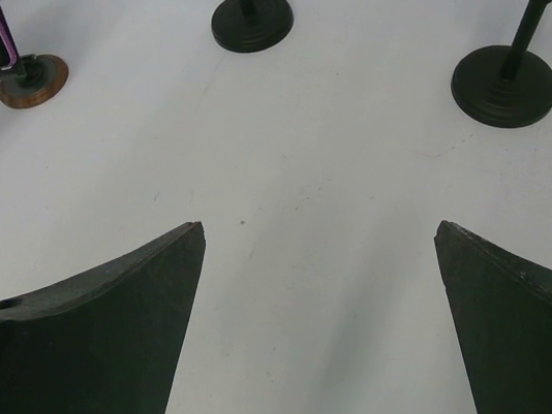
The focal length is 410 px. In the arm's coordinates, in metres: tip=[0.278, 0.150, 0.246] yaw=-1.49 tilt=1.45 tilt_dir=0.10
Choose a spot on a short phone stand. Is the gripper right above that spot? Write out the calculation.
Short phone stand: at (501, 86)
Spot straight below the gripper: (352, 347)
Offset right in the image ≈ 0.176 m
Offset up in the image ≈ 0.261 m
Image right, in the arm's axes = (cos(yaw), sin(yaw)) = (cos(-1.49), sin(-1.49)) = (0.081, -0.997)
Image up, in the arm's axes = (-sin(yaw), cos(yaw)) = (0.997, 0.081)
Move = offset right × image right + offset up × image up = 0.176 × (0.081, -0.997) + 0.261 × (0.997, 0.081) = (0.274, -0.154) m
Goal = tip + move = (0.278, 0.150) + (0.274, -0.154) = (0.552, -0.004) m
Distance to move = √(0.274² + (-0.154)²) = 0.314 m
Lined up (within 0.02 m)? 0.314 ≥ 0.02, so no
